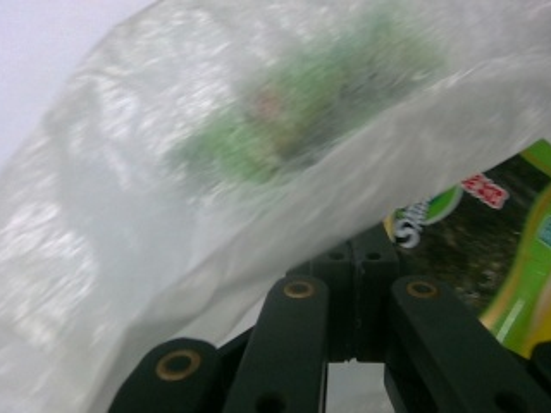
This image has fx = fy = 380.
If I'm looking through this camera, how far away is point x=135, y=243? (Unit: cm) 12.2 centimeters.
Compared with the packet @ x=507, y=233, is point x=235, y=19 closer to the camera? No.
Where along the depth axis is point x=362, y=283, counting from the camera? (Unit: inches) 3.0 inches.
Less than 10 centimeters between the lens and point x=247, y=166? No.
